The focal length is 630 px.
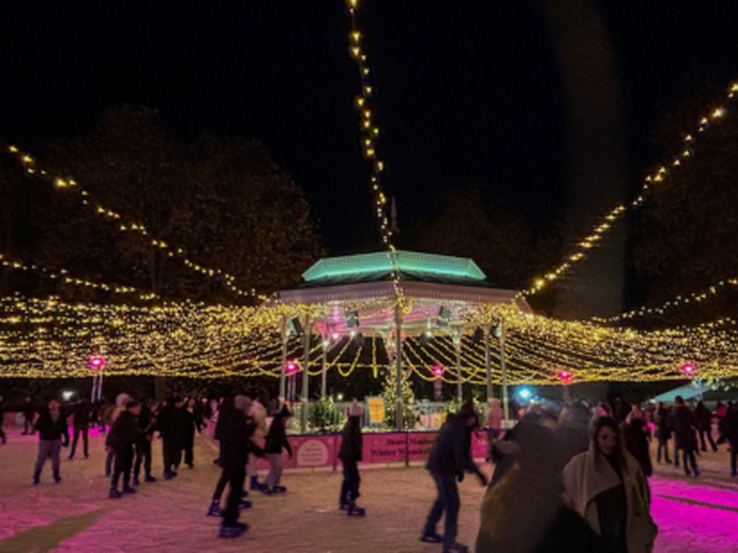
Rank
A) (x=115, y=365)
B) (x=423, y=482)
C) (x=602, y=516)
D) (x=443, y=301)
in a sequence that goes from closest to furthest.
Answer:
(x=602, y=516) → (x=423, y=482) → (x=443, y=301) → (x=115, y=365)

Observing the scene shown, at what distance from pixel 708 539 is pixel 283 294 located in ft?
34.5

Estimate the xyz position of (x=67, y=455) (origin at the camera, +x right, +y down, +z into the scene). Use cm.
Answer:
(-856, 510, 1780)

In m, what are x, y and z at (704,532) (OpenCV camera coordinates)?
(3.87, 2.95, 6.96)

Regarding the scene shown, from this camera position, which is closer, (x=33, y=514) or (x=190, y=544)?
(x=190, y=544)

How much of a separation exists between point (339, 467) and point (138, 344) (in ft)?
30.0

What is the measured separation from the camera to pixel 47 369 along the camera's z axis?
24407 mm

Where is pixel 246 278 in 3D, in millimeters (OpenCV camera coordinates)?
(-4524, 86, 23303)

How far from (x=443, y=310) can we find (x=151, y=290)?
1237 cm

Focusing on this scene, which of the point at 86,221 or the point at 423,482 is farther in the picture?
the point at 86,221

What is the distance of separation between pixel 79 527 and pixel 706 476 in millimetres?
11314

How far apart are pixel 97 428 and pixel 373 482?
21971mm

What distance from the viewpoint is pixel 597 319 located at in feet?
94.0

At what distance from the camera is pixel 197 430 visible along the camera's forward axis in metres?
25.3

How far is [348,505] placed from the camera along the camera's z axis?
8611 millimetres

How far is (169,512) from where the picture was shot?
28.6 feet

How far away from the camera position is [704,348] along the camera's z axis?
20.2 metres

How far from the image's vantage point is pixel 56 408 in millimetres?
12675

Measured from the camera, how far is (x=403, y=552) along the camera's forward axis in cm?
622

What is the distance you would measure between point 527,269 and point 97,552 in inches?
990

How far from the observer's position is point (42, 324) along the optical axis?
22.5 m

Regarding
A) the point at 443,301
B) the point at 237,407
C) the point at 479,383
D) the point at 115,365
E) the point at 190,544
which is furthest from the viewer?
the point at 479,383

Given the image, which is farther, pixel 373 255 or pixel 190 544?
pixel 373 255
